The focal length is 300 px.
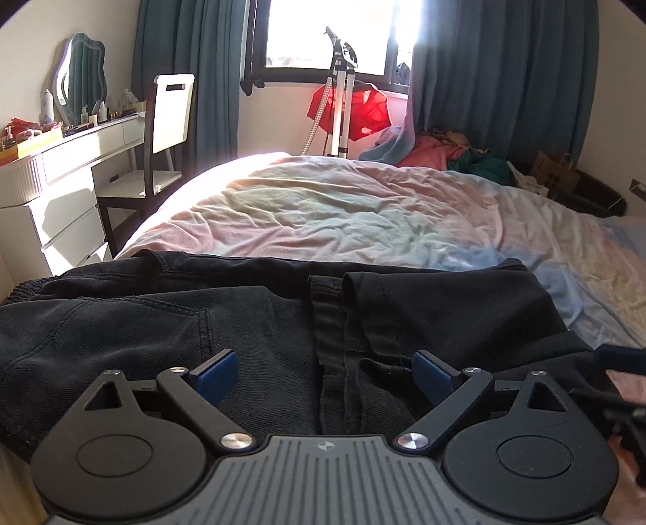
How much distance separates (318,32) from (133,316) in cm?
205.3

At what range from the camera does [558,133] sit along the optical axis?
136.8 centimetres

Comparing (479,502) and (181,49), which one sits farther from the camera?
(181,49)

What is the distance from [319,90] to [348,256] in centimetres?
136.2

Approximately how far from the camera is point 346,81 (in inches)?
46.99

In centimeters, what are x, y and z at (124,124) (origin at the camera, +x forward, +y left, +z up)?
(106.4, 96.8, 76.2)

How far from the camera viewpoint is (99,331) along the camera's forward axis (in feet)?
0.617

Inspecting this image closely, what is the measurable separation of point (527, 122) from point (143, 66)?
8.267 feet

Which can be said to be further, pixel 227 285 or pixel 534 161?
pixel 534 161

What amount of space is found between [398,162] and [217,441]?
1.525 m

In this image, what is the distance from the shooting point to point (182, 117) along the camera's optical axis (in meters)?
1.238

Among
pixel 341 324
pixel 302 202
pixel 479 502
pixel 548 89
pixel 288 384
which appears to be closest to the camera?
pixel 479 502

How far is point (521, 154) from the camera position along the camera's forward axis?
1520 millimetres

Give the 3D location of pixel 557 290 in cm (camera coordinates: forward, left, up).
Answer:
(38.2, -36.6, -1.1)

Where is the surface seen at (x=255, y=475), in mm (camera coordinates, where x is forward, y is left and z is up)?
(49, 14, -38)

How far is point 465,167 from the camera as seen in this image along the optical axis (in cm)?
131.1

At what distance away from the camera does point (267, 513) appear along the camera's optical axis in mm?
40

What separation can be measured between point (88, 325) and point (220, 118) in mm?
1796

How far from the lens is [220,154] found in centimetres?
170.8

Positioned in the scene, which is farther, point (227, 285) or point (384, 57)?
point (384, 57)

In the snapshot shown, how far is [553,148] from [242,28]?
2.114 m

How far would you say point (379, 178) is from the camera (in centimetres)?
66.4

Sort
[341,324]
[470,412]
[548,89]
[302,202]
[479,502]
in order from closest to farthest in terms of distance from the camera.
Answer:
[479,502] → [470,412] → [341,324] → [302,202] → [548,89]
